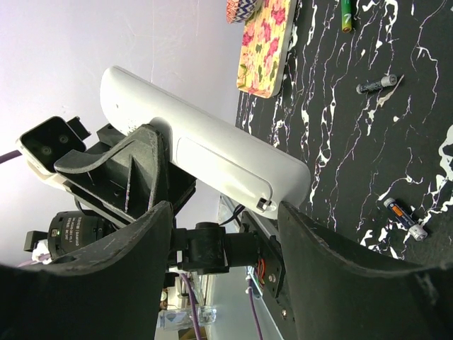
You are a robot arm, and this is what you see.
Before I do anything, I need to know how wide the remote is. Measure in inches. Answer: 1.5
How long is the remote in actual size, in inches? Answer: 5.5
Which of the remote and the green battery is at the front, depth-wise? Answer: remote
